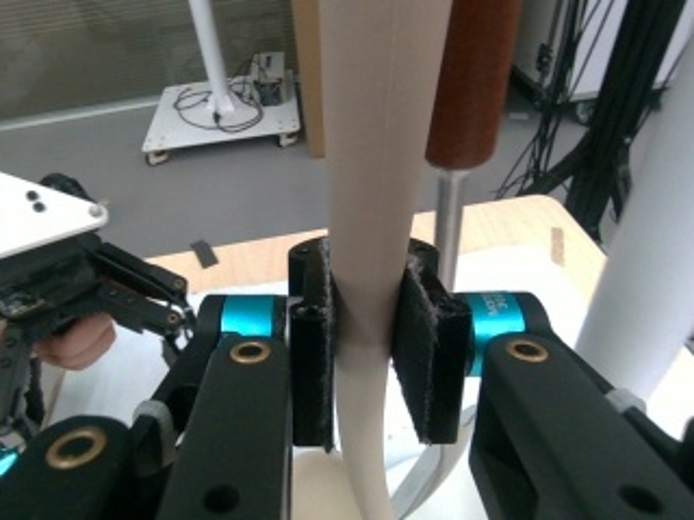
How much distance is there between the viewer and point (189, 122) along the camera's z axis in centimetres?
206.6

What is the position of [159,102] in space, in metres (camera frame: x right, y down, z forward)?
(-0.927, -0.778, 2.258)

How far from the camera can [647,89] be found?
1.185 m

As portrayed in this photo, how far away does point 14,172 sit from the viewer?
201.0 centimetres

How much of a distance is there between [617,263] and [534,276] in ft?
1.400

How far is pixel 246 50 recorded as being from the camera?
2.295 metres

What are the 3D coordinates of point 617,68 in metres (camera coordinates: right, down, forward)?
(0.644, -0.460, 1.175)

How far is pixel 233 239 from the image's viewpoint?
156.7 cm

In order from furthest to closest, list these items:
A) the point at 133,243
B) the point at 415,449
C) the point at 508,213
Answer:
the point at 133,243, the point at 508,213, the point at 415,449

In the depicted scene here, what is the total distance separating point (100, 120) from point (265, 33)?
3.122ft

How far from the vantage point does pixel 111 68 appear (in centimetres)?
228.9

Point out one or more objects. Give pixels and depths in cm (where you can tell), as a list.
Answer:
- brown handle (471, 74): 8.1 cm
- cream handle (371, 163)

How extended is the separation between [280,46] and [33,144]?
1308 millimetres

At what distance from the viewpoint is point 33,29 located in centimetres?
210.5

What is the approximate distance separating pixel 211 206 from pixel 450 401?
172.2 centimetres

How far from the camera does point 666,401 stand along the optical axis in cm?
40.0

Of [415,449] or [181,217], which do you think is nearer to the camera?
[415,449]

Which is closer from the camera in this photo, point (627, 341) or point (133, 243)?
point (627, 341)
